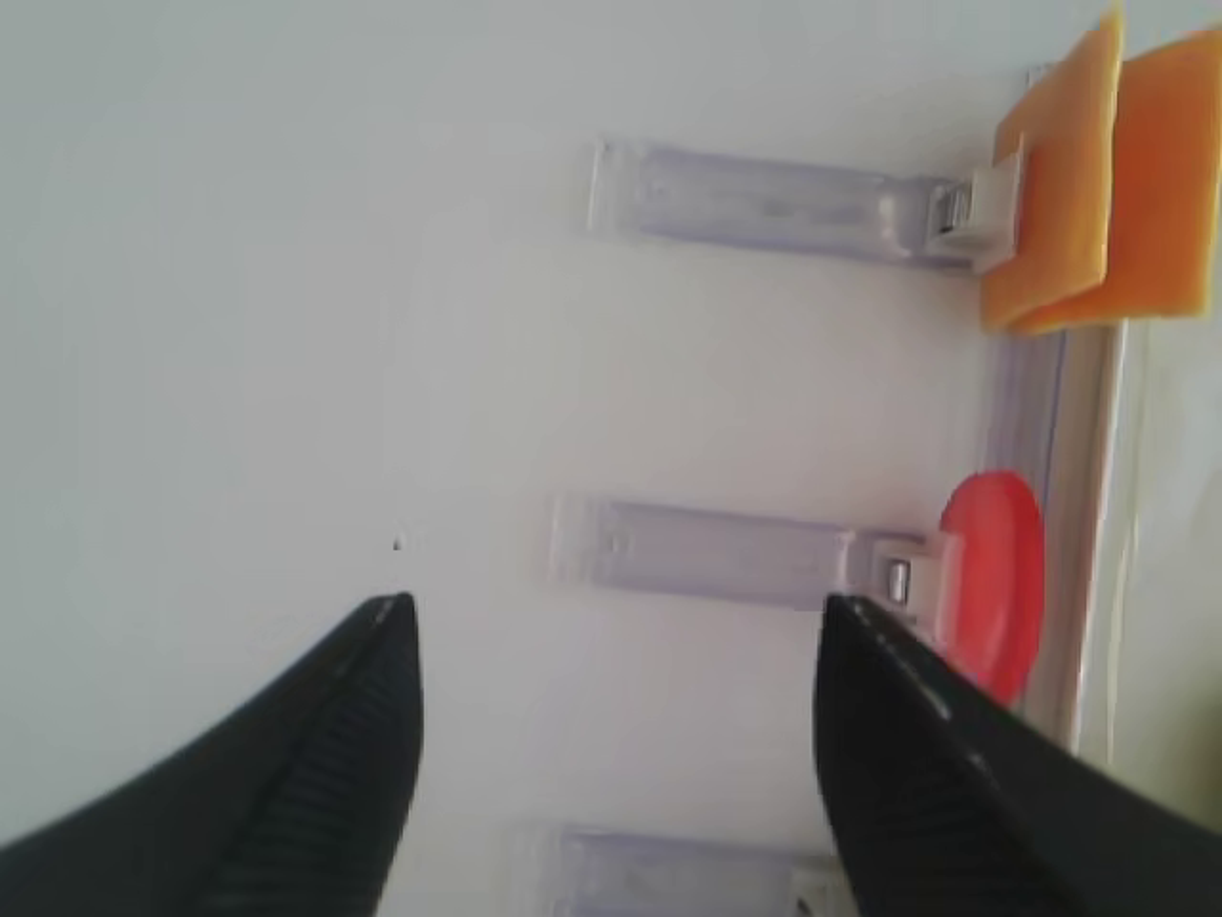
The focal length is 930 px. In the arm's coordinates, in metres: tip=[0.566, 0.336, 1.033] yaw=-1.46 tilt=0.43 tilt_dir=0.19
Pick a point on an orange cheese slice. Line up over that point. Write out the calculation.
Orange cheese slice: at (1062, 119)
Where the gripper would land: (632, 521)
Gap right in the picture: about 0.142 m
Gap up in the picture: about 0.134 m
Picture right, in the arm's axes = (cos(yaw), sin(yaw)) = (cos(-1.46), sin(-1.46)) = (0.111, -0.994)
Picture up, in the arm's axes = (-sin(yaw), cos(yaw)) = (0.994, 0.111)
Move = gap right * picture right + gap up * picture up = 0.142 * (0.111, -0.994) + 0.134 * (0.994, 0.111) = (0.149, -0.126) m
New position = tip + move = (0.566, 0.336) + (0.149, -0.126) = (0.715, 0.210) m
Distance to move = sqrt(0.149^2 + (-0.126)^2) = 0.195 m
Lined up already (within 0.02 m)? 0.195 >= 0.02, so no
